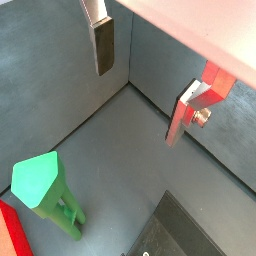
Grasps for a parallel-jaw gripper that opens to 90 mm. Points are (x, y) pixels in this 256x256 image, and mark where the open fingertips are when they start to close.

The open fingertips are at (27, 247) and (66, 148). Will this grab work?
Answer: Yes

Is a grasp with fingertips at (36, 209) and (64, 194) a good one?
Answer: No

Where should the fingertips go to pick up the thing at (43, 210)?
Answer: [[25, 226], [73, 160]]

